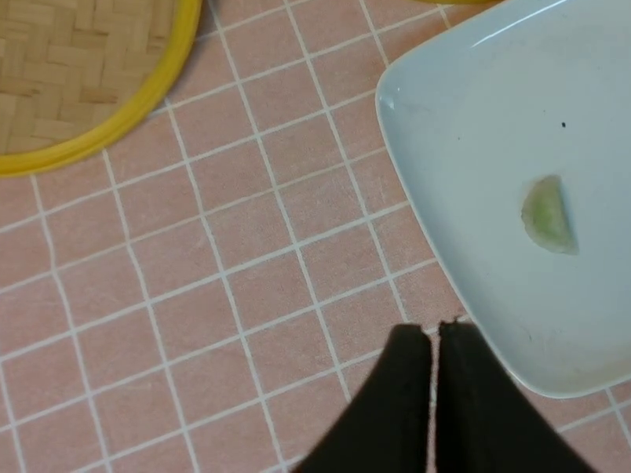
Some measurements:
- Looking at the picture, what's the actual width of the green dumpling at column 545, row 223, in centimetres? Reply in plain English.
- For the green dumpling at column 545, row 223, the width is 2.6 cm.
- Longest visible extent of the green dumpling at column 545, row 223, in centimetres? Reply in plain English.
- The span of the green dumpling at column 545, row 223 along its longest direction is 4.4 cm.
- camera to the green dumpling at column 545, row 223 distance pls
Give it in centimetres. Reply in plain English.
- In this image, the depth of the green dumpling at column 545, row 223 is roughly 42.8 cm.
